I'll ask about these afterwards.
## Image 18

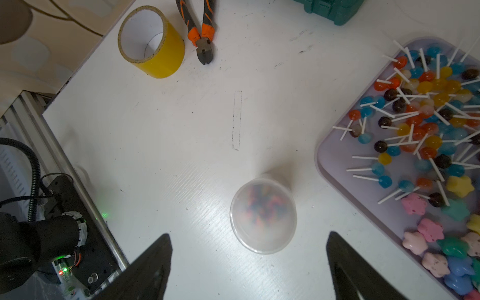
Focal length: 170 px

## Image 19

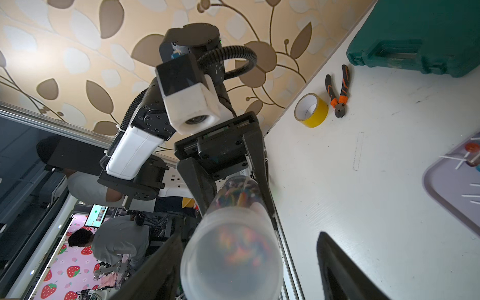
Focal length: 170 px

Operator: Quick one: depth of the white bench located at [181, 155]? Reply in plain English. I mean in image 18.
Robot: Its depth is about 29.1 cm.
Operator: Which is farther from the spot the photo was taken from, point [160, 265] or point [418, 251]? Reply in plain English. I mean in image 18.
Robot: I'd go with point [418, 251].
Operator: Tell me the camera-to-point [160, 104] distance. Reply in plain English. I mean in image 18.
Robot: Point [160, 104] sits about 30.8 cm away.
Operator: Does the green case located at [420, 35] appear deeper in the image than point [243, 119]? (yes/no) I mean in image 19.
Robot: Yes.
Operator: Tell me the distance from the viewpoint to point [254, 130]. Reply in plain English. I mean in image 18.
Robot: Its depth is about 26.5 cm.
